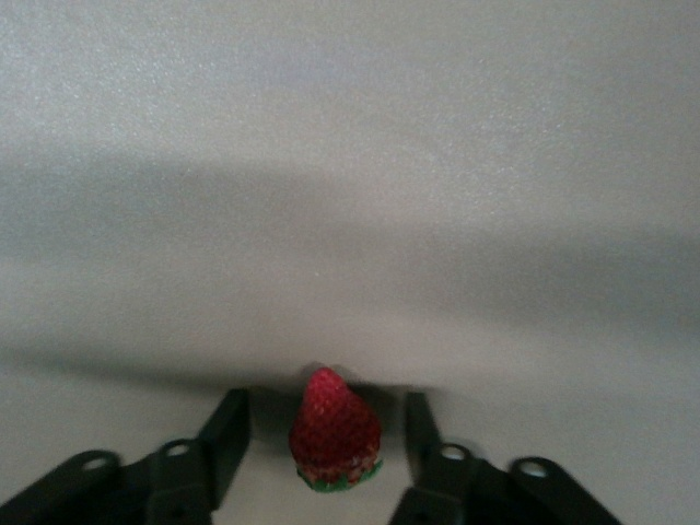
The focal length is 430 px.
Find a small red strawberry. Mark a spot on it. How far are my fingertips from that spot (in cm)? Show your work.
Where the fingertips would meet: at (326, 427), depth ≈ 16.4 cm
Small red strawberry: at (336, 431), depth ≈ 13.5 cm
Ahead = object depth − fingertip depth = 13.5 − 16.4 = -2.9 cm
Right of the fingertips ≈ 0.5 cm
Down from the fingertips ≈ -1.0 cm
Total distance = √(ahead² + right² + down²) = √((-2.9)² + 0.5² + (-1.0)²) = 3.1 cm
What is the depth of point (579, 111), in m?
0.134
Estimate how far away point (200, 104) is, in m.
0.132
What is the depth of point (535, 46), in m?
0.130
